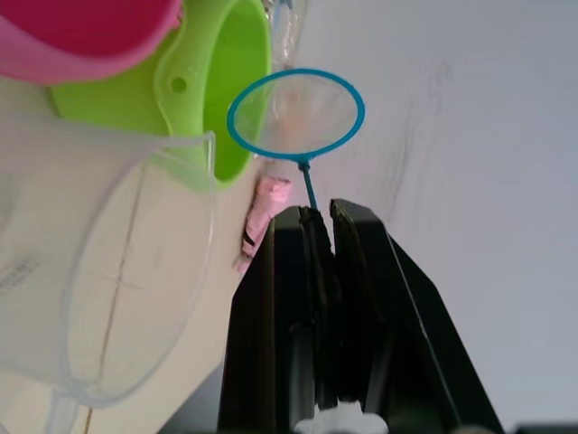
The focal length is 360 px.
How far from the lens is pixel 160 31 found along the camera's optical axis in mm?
134

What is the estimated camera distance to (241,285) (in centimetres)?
6.6

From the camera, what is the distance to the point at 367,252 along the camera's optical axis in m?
0.07

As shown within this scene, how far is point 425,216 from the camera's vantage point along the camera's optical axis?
63.5 centimetres

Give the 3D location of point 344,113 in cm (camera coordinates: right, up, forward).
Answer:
(3.1, 5.7, 19.8)

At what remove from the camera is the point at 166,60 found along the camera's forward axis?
16.6cm

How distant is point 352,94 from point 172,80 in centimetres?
10.1

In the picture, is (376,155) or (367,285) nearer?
(367,285)

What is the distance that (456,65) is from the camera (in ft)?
2.01

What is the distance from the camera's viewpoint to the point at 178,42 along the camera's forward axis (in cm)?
16.6

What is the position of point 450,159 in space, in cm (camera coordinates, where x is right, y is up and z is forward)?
(28.4, 9.7, 62.5)

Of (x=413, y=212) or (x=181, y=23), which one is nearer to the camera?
(x=181, y=23)

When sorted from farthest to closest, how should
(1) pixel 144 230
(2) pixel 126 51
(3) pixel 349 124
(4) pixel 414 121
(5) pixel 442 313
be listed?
1. (4) pixel 414 121
2. (1) pixel 144 230
3. (3) pixel 349 124
4. (2) pixel 126 51
5. (5) pixel 442 313

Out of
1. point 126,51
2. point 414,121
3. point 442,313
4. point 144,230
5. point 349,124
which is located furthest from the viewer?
point 414,121

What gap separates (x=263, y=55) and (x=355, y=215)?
21.0 centimetres

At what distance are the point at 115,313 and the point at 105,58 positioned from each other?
23.7cm

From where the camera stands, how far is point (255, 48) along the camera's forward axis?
0.24 m

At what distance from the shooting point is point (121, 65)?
0.12 m

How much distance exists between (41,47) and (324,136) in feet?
0.42

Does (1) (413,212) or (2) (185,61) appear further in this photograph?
(1) (413,212)

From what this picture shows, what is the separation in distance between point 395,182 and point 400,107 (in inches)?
5.28

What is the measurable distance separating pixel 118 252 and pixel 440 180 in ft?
1.78

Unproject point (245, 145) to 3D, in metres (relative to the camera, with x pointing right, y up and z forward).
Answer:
(-0.024, 0.037, 0.189)
